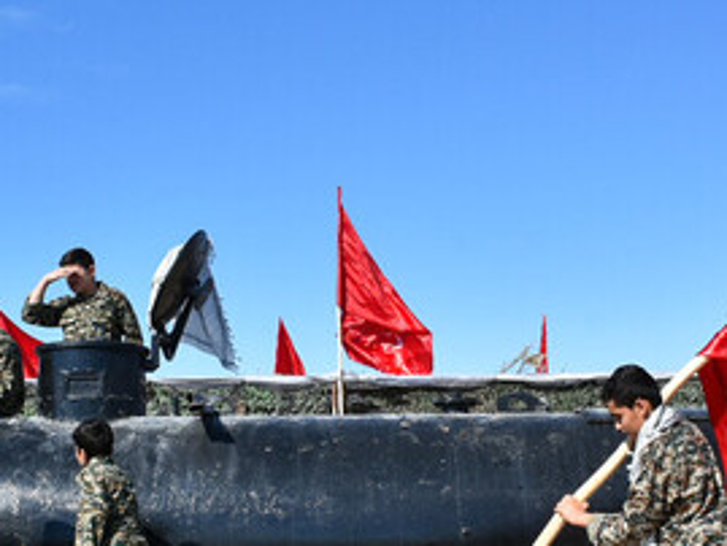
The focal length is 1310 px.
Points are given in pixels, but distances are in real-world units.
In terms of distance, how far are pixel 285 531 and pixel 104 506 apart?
3.48 ft

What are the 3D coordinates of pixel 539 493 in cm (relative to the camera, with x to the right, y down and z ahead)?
(96, 120, 714)

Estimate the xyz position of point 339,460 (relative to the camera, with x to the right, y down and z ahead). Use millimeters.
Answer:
(-137, 1058, 7310)

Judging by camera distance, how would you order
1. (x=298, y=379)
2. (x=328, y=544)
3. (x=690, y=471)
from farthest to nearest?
(x=298, y=379) → (x=328, y=544) → (x=690, y=471)

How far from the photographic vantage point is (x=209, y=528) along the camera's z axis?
6.93m

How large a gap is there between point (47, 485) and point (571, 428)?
300cm

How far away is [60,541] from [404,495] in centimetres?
187

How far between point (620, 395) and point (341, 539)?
1.91 meters

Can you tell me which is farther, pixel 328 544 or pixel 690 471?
pixel 328 544

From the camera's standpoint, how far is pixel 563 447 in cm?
744

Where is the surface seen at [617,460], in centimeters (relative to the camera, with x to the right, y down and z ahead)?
(112, 83, 582)

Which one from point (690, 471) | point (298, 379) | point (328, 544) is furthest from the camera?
point (298, 379)

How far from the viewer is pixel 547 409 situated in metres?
8.35

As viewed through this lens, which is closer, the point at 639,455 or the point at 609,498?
the point at 639,455

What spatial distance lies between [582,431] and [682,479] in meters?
2.04

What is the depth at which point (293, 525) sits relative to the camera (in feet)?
22.8

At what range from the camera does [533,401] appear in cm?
846

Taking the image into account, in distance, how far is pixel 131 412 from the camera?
310 inches

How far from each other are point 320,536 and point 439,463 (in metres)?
0.82

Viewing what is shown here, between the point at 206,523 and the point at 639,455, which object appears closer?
the point at 639,455

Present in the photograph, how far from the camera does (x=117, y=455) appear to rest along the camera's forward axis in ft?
23.9

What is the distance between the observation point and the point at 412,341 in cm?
1835

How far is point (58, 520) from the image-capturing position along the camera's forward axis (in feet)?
22.8
